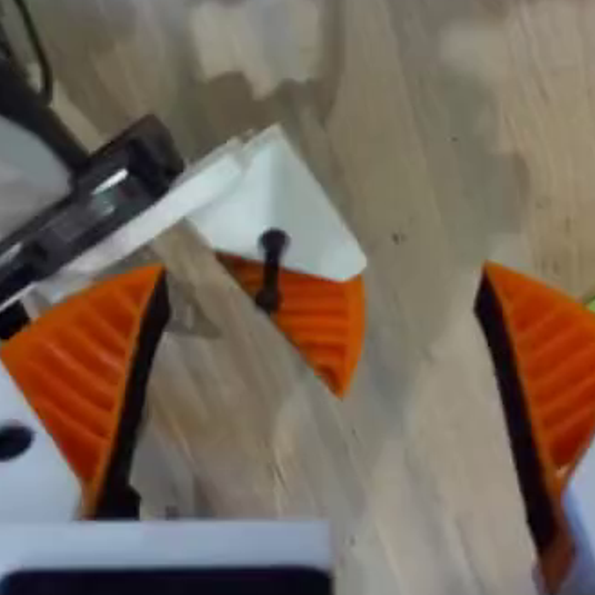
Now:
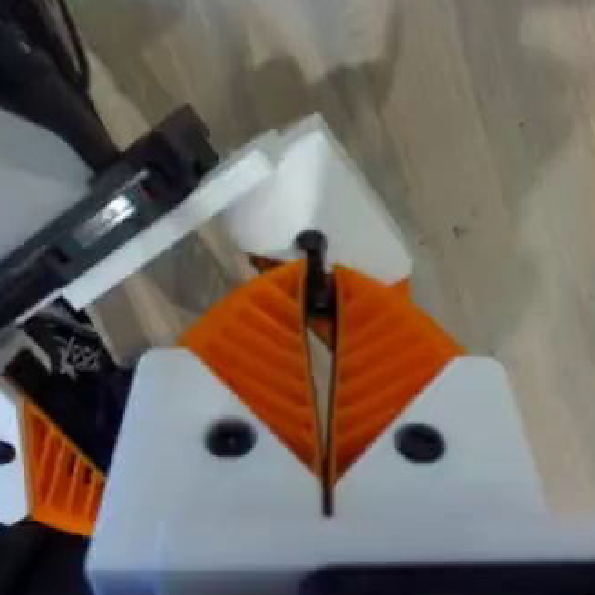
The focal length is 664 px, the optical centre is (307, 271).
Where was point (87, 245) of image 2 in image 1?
[69, 241]
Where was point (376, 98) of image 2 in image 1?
[321, 113]
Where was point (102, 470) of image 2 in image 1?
hidden
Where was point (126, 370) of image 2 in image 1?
hidden
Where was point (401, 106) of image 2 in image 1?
[344, 120]
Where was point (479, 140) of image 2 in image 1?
[416, 153]
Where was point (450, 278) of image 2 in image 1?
[390, 282]
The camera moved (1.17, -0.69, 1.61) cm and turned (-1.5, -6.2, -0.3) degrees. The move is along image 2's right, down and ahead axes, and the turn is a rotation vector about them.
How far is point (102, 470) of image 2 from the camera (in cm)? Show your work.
Match in image 1: hidden, so can't triangulate
Depth by eye ≈ 24.8 cm
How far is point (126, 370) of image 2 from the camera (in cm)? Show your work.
Match in image 1: hidden, so can't triangulate
Depth by eye ≈ 44.8 cm
